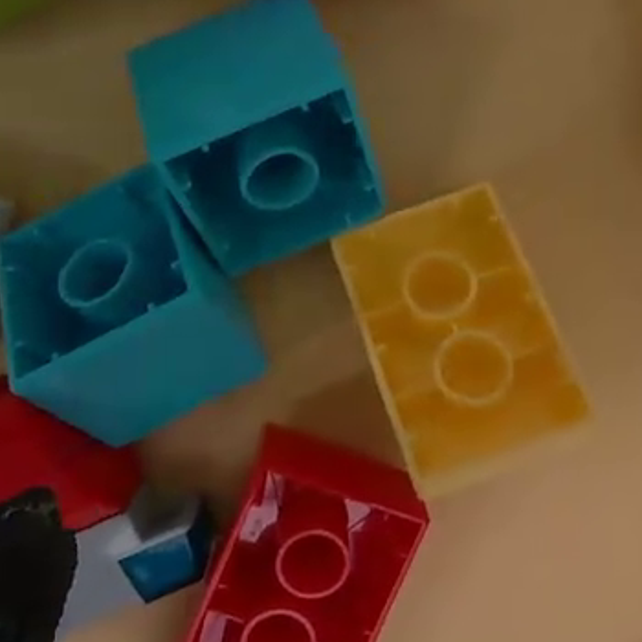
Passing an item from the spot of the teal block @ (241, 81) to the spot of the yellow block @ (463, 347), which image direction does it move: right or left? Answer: Right.
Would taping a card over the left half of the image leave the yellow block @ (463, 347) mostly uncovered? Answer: Yes.
